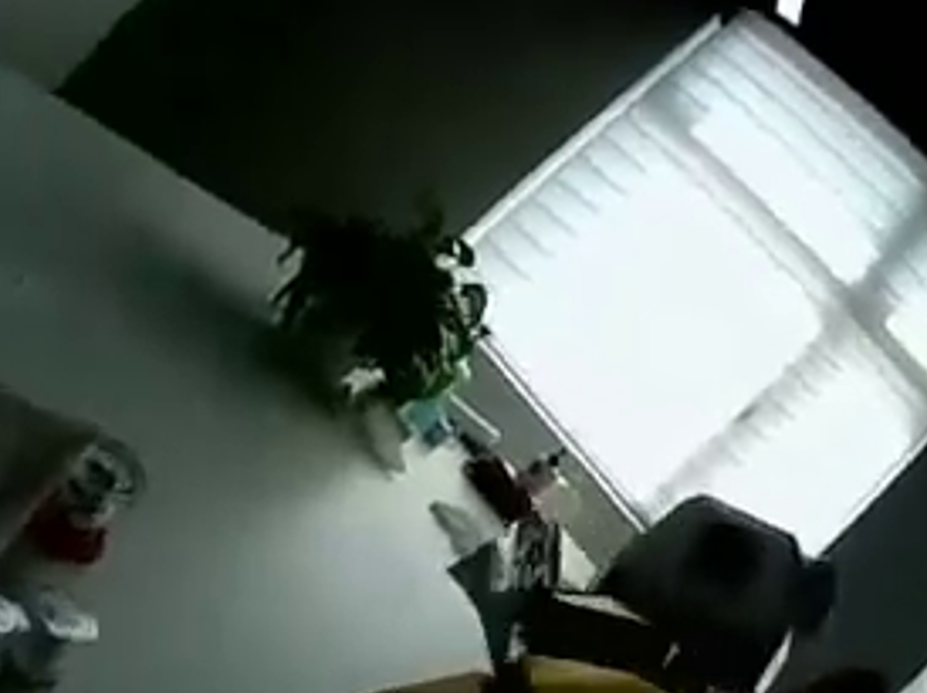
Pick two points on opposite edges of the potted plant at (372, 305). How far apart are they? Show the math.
True size ≈ 34.2 cm
Opposite edges: (306, 360), (458, 236)
Size in pixels = √((458 − 306)² + (360 − 236)²) = 196 px
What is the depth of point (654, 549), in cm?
26.7
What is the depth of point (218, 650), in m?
0.476
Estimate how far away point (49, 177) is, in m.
0.806
